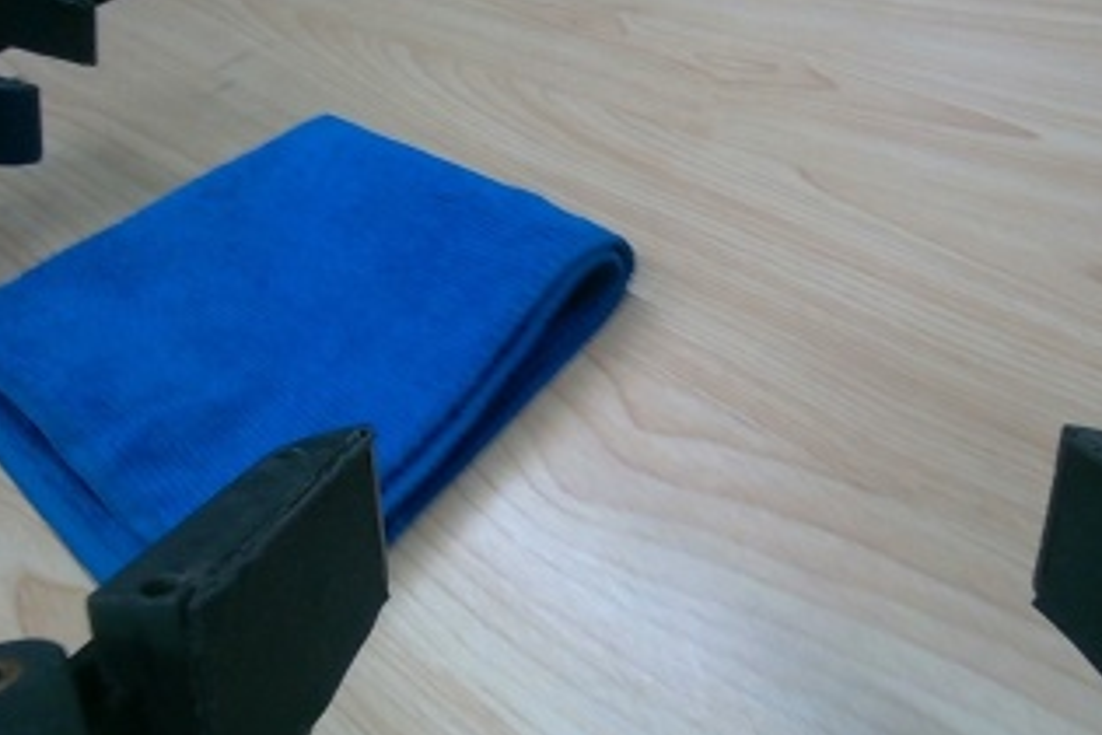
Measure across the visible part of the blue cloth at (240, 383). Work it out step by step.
True size ≈ 15.4 cm
Endpoints: (24, 490), (577, 218)
Size in pixels = √((577 - 24)² + (490 - 218)²) = 616 px
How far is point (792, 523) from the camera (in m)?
0.169
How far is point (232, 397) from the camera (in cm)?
19.6
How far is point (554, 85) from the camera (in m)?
0.303
